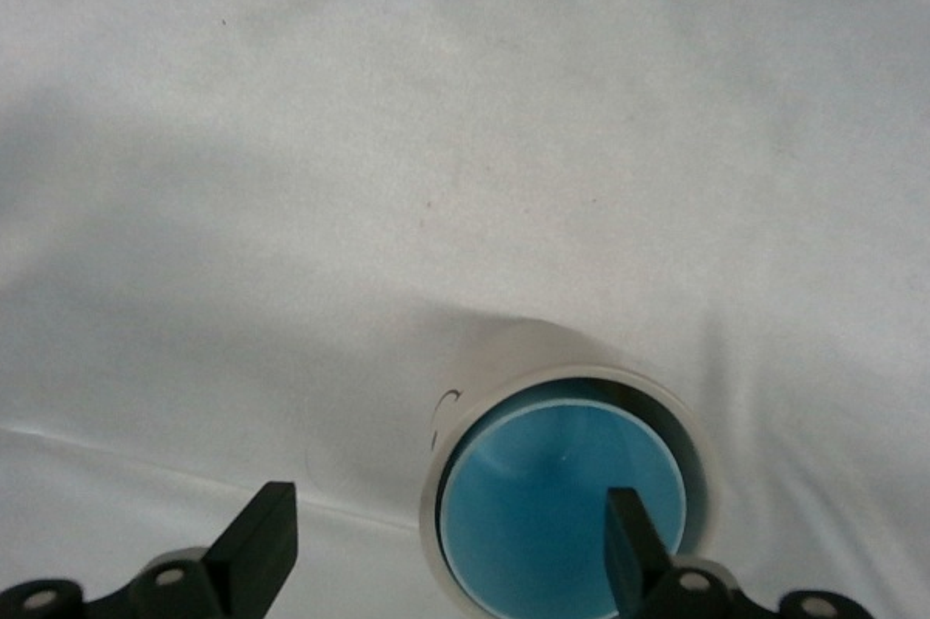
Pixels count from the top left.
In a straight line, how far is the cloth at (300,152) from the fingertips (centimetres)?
15.5 cm in a straight line.
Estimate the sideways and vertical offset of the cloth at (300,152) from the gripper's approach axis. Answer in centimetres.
It's 6.5 cm to the left and 11.2 cm up in the gripper's frame.
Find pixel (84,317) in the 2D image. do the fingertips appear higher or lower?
In the 2D image, the fingertips appear lower than pixel (84,317).
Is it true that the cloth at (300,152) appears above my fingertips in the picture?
Yes.
